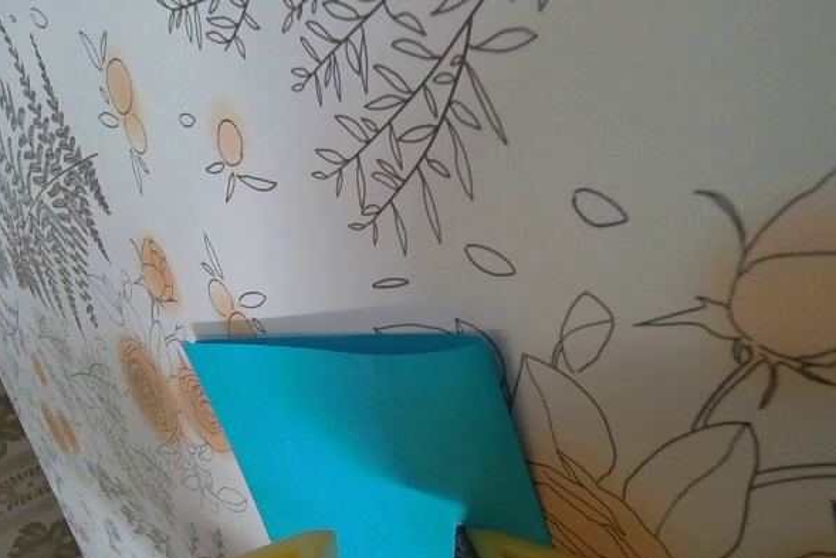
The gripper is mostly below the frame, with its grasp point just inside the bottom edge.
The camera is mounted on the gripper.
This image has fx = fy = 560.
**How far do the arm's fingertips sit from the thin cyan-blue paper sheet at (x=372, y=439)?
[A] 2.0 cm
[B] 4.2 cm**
[A] 2.0 cm

